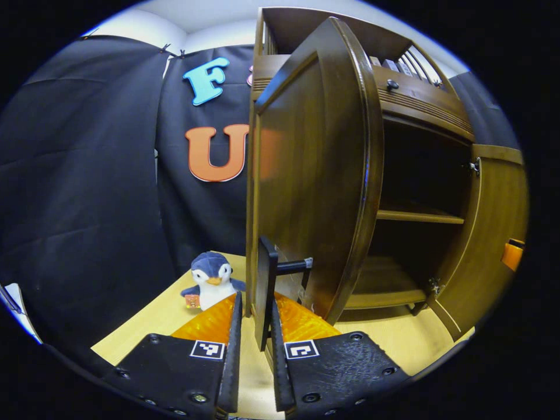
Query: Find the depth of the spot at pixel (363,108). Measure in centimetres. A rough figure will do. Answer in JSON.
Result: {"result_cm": 8}
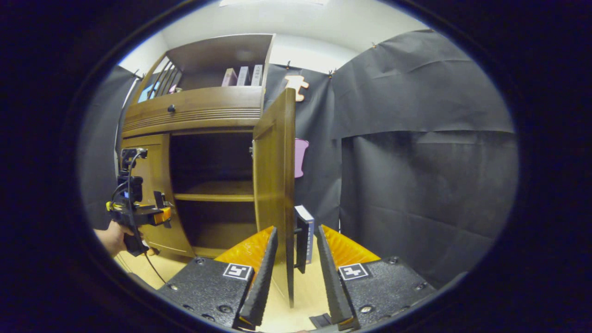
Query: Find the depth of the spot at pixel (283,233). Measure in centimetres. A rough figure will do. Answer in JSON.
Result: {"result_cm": 15}
